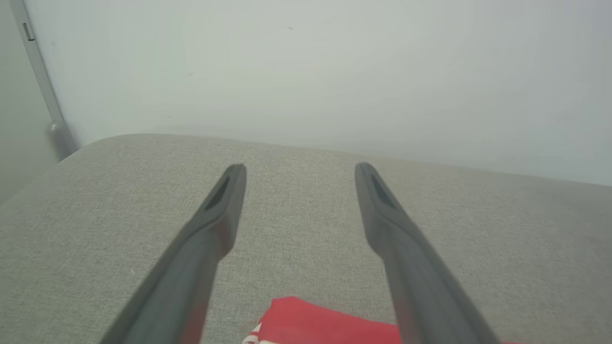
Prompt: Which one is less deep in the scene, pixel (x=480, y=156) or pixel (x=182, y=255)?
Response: Pixel (x=182, y=255).

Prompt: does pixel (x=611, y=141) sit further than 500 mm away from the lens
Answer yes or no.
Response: Yes.

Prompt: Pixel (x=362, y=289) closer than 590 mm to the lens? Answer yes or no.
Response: Yes.

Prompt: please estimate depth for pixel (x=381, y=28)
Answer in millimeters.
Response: 519 mm.

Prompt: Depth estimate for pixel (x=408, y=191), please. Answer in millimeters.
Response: 382 mm.

